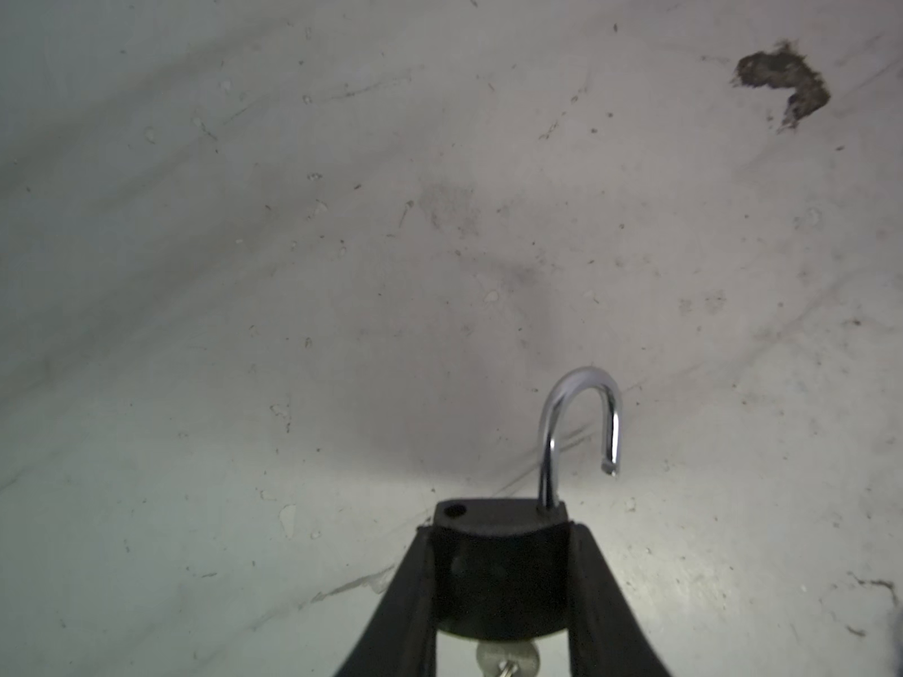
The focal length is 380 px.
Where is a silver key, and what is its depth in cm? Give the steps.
Location: (516, 653)
Opposite edges: (477, 659), (539, 659)
Size in the image = 539 - 477 = 62 px
Physical size: about 1.6 cm
Depth = focal length * physical size / size in the image = 380 * 1.6 / 62 = 9.8 cm
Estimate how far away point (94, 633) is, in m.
0.14
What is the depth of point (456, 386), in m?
0.14
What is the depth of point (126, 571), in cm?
14.4
